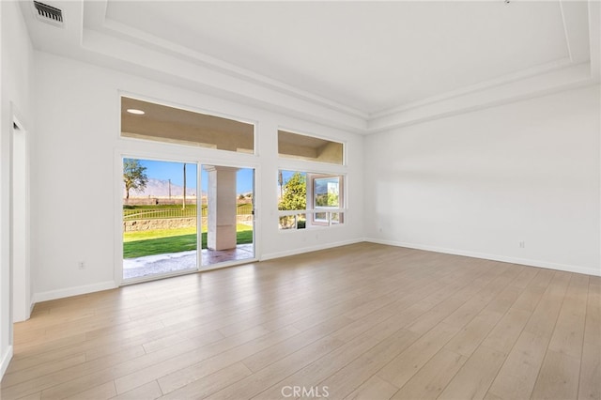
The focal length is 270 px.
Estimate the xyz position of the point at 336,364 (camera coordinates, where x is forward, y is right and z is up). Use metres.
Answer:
(2.09, 0.28, -1.29)

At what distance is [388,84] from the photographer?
5297mm

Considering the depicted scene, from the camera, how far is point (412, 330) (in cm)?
265

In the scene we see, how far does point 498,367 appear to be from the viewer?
205 cm

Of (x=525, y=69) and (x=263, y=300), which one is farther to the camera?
(x=525, y=69)

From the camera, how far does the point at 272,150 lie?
19.2ft

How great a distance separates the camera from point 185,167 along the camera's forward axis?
4.67 meters

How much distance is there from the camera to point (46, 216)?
3430 millimetres

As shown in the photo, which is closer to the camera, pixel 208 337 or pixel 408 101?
pixel 208 337

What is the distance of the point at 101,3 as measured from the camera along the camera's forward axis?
9.73ft

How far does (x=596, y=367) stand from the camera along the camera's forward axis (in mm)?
2057

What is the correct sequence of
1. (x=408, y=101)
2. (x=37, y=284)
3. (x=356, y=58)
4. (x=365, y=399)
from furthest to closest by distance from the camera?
(x=408, y=101) > (x=356, y=58) > (x=37, y=284) > (x=365, y=399)

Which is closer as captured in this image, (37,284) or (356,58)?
(37,284)

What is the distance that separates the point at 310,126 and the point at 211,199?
301 cm

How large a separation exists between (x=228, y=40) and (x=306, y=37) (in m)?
1.11

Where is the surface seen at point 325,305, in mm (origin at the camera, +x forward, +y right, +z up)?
(3248, 303, -1288)

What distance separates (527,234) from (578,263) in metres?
0.82

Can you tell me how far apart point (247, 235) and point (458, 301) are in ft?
12.8

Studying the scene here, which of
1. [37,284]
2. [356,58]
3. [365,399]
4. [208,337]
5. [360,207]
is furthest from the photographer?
[360,207]

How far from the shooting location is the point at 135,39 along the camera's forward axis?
361cm

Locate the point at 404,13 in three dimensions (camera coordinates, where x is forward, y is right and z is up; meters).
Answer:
(3.24, 1.26, 2.27)

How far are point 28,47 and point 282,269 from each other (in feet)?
14.8

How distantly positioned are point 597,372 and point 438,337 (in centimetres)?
107
